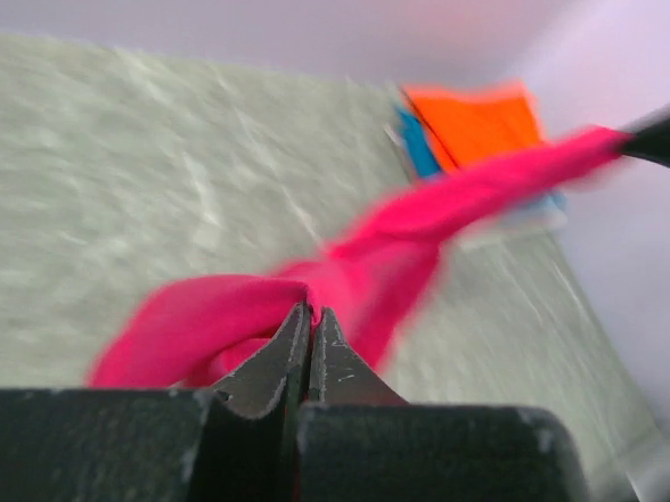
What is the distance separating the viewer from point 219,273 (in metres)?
0.49

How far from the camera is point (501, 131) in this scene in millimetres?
741

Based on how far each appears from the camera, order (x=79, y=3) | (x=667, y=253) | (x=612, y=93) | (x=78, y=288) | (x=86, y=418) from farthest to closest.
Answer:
(x=612, y=93)
(x=667, y=253)
(x=79, y=3)
(x=78, y=288)
(x=86, y=418)

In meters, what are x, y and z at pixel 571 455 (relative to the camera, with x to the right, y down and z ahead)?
(0.017, 0.015, 0.031)

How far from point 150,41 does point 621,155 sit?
0.56 meters

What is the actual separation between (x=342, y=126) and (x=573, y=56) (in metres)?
0.48

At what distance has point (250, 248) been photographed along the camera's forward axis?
519mm

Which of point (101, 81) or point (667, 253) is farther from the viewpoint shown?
point (667, 253)

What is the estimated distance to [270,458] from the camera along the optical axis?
5.1 centimetres

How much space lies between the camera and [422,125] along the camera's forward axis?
0.69m

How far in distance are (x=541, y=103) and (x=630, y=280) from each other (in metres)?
0.38

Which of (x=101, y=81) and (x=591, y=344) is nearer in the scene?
(x=101, y=81)

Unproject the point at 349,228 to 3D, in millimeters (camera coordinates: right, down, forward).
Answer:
(19, -30, 604)

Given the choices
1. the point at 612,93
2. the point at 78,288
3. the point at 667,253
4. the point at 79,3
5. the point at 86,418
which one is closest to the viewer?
the point at 86,418

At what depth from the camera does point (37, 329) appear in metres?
0.38

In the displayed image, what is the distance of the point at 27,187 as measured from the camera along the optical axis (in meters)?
0.44

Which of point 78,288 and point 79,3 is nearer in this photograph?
point 78,288

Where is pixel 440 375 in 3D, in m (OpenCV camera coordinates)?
(0.133, 0.157, 0.558)

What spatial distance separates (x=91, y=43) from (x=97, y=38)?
10 millimetres

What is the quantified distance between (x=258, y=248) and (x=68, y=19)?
35.0cm

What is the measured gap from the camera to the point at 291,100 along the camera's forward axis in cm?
67.0

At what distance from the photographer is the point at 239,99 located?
0.62 m

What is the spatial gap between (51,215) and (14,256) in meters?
0.05
